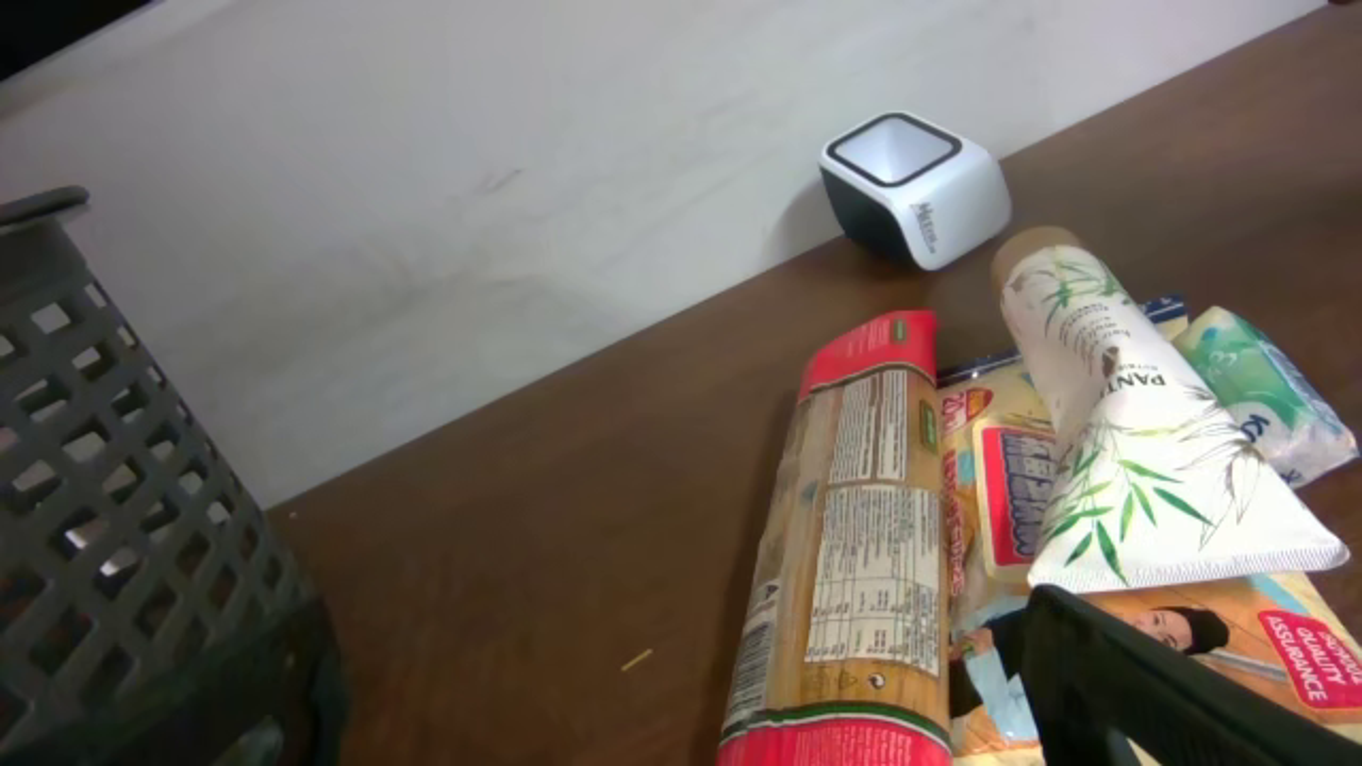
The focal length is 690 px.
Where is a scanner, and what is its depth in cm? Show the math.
Pixel: (914, 190)
Edges: (839, 227), (988, 153)
Size in the image = √((988 - 839)² + (227 - 153)²) = 166 px
True size ≈ 12.0 cm
Distance from the camera = focal length · true size / size in the image = 690 · 12.0 / 166 = 49.9 cm
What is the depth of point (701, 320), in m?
0.582
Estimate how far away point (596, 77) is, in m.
0.521
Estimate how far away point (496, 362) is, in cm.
60.4
